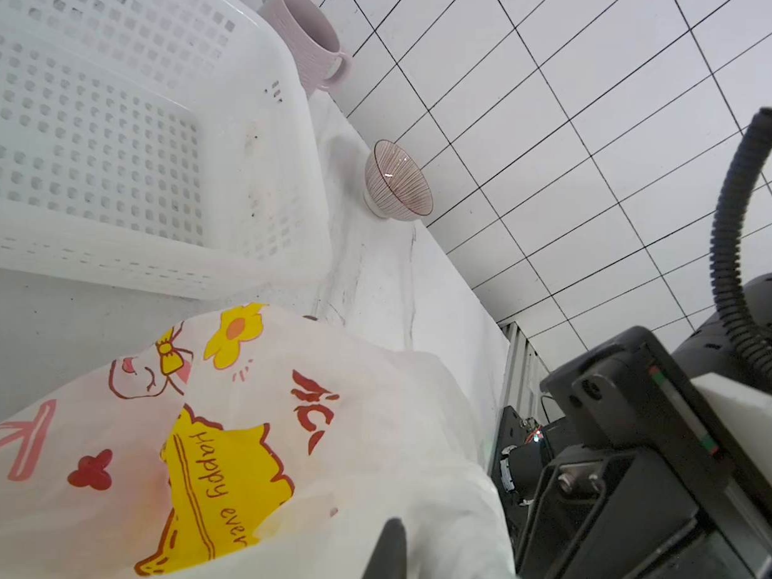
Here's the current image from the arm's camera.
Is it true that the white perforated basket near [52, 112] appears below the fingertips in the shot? No.
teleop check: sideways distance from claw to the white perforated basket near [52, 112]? Left: 26.7 centimeters.
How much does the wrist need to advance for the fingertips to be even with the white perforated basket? 27.0 centimeters.
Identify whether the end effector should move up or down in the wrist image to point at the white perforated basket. Up.
